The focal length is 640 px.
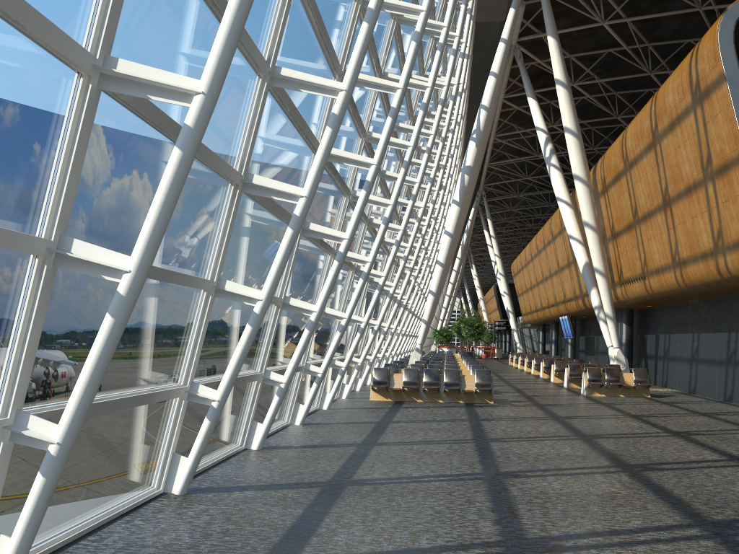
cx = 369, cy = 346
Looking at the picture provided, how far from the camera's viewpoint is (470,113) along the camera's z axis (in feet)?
114

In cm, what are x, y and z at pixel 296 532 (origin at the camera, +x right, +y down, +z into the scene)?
(-61, 157, 536)

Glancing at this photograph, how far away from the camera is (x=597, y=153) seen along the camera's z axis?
52795 millimetres

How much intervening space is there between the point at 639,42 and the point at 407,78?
3121 centimetres

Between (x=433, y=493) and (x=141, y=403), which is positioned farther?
(x=433, y=493)

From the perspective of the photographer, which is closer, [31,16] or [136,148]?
[31,16]

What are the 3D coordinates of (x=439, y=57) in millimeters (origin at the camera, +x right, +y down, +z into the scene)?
(1265, -5248, 11560)

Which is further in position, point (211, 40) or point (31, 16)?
point (211, 40)

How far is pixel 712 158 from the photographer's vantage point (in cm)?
1367

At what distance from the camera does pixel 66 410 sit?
3.84 m

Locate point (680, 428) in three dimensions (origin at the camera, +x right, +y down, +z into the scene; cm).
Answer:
(598, 159, 1225)

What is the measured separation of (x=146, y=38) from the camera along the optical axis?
14.3 feet

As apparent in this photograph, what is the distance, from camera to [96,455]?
17.2 feet

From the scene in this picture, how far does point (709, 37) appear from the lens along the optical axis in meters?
12.8

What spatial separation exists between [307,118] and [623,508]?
600cm

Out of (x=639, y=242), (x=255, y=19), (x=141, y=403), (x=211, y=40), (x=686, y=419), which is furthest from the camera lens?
(x=639, y=242)

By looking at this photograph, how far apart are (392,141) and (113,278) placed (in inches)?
343

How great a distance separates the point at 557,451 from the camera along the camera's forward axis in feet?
31.3

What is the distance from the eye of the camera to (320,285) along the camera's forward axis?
11723mm

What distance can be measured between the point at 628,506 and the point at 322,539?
10.6ft

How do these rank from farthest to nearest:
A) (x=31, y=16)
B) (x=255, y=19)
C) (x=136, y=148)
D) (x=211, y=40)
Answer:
1. (x=255, y=19)
2. (x=211, y=40)
3. (x=136, y=148)
4. (x=31, y=16)

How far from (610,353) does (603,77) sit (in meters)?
21.9

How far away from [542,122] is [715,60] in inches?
576
